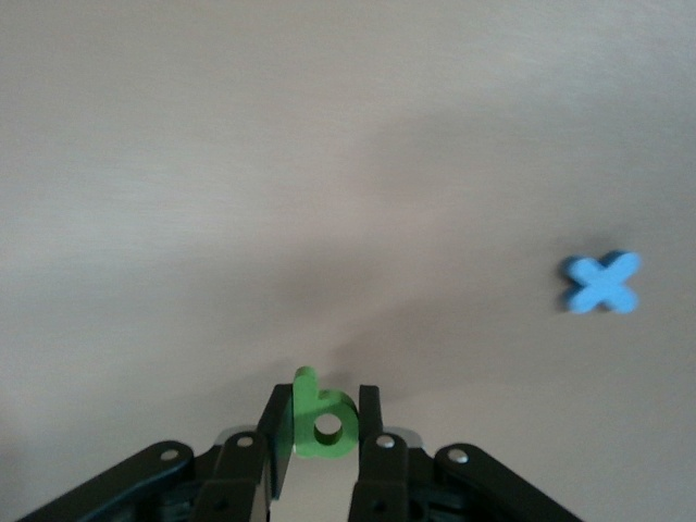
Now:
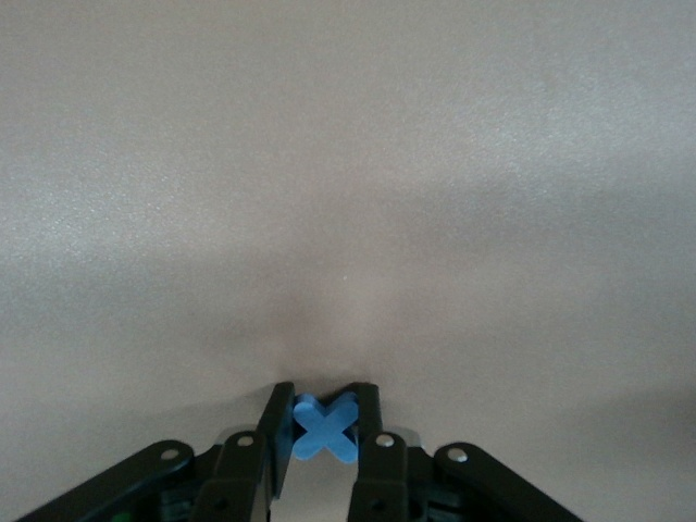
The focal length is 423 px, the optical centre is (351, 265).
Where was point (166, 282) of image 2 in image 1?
[443, 168]
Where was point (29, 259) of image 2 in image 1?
[320, 168]
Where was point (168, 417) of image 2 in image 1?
[454, 292]
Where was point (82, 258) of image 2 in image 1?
[365, 159]
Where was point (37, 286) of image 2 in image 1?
[329, 192]
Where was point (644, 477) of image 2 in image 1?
out of view
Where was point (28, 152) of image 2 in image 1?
[309, 69]
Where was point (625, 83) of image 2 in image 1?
out of view
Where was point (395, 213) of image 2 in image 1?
[659, 61]
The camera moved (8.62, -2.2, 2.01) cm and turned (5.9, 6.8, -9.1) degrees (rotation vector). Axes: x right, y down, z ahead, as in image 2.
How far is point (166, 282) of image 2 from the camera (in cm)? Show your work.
Same point in image 1: (443, 168)
Lens distortion: small
Without the rotation = (443, 168) rotated by (-5.9, -6.8, 9.1) degrees = (401, 225)
Shift in x = 401 − 166 = 235 px
Pixels from centre = 401 − 351 = 50 px
Depth = (focal length × move right − pixels from centre × move ahead) ÷ shift = (423 × 8.62 − 50 × 2.01) ÷ 235 = (3646.26 − 100.5) ÷ 235 = 3545.76 ÷ 235 = 15.1 cm
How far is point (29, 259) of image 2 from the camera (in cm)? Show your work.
Same point in image 1: (320, 168)
Lens distortion: small
Without the rotation = (320, 168) rotated by (-5.9, -6.8, 9.1) degrees = (282, 204)
Shift in x = 282 − 29 = 253 px
Pixels from centre = 282 − 351 = -69 px
Depth = (focal length × move right − pixels from centre × move ahead) ÷ shift = (423 × 8.62 − (-69) × 2.01) ÷ 253 = (3646.26 − (-138.69)) ÷ 253 = 3784.95 ÷ 253 = 15.0 cm
